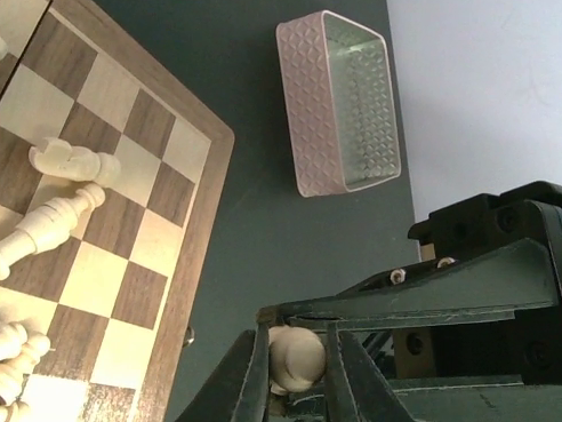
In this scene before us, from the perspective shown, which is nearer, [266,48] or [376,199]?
[266,48]

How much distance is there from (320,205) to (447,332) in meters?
0.325

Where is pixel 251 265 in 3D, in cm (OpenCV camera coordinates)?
(-2.4, 4.5, 37.0)

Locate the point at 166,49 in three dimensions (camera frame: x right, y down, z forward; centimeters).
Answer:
(-7.8, -11.0, 30.3)

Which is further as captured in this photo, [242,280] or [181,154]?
[242,280]

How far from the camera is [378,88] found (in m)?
0.553

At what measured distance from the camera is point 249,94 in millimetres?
381

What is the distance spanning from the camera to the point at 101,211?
228 millimetres

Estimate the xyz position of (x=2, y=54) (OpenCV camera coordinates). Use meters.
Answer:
(-0.112, -0.063, 0.180)

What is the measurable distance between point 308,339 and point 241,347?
17 mm

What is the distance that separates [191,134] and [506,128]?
1.942ft

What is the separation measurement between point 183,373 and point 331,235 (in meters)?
0.242

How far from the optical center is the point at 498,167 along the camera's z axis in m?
0.714

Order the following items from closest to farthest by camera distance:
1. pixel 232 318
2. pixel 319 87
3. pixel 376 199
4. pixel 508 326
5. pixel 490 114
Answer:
pixel 508 326 → pixel 232 318 → pixel 319 87 → pixel 376 199 → pixel 490 114

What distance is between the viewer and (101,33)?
0.762 feet

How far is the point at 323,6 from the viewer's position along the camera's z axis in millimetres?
515

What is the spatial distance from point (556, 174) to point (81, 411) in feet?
2.322

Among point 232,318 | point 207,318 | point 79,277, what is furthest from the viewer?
point 232,318

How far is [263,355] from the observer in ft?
0.271

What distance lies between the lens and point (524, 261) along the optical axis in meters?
0.121

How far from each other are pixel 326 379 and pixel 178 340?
0.199 m

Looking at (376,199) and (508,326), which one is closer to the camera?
(508,326)

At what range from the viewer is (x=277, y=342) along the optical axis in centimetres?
9.1
